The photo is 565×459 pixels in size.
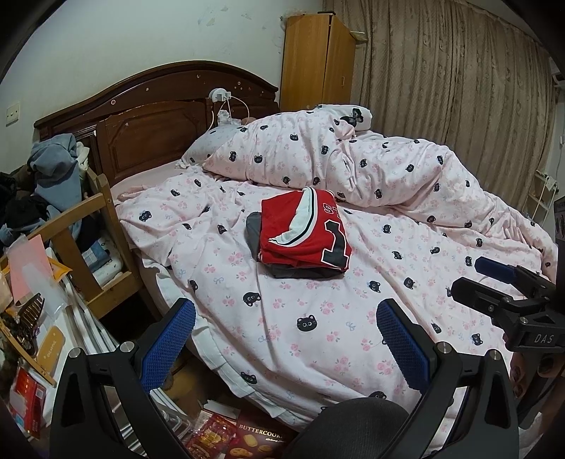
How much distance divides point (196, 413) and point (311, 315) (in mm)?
531

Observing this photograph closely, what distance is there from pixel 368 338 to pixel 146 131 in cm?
119.2

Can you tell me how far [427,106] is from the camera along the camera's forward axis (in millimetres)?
1404

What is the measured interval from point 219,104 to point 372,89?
1.483 m

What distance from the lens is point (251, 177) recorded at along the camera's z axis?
2.414 ft

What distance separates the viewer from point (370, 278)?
0.417 metres

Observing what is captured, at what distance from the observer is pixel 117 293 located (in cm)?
45.9

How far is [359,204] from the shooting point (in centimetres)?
66.8

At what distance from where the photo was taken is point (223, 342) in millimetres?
341

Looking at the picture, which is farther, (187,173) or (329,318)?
(187,173)

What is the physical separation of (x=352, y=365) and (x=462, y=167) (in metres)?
0.705

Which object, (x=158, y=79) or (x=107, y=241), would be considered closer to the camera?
(x=107, y=241)

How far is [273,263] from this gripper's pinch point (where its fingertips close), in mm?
261

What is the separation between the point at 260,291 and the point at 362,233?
0.329 metres

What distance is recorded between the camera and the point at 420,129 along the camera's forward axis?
156.3cm

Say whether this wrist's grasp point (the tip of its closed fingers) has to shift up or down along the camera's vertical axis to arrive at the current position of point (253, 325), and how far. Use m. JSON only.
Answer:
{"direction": "down", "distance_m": 0.102}

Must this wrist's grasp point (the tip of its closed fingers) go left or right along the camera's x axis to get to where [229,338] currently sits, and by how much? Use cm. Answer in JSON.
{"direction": "left", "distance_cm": 9.3}

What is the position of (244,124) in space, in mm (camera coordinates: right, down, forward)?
(-221, -670, 1123)

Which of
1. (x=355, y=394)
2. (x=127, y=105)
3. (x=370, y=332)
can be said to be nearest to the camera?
(x=355, y=394)

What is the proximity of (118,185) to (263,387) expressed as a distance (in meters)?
0.947

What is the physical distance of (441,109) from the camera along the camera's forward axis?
51.92 inches

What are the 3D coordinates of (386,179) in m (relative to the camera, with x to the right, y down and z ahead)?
(0.315, -0.184, 0.593)

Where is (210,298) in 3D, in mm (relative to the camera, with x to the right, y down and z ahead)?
(-127, 103, 356)

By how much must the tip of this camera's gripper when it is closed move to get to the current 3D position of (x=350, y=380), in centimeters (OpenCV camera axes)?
(10.0, 17.2, 13.0)

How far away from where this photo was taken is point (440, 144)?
1493 mm

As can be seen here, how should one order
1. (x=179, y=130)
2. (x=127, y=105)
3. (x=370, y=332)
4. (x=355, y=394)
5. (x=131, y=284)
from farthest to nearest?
(x=179, y=130), (x=127, y=105), (x=131, y=284), (x=370, y=332), (x=355, y=394)
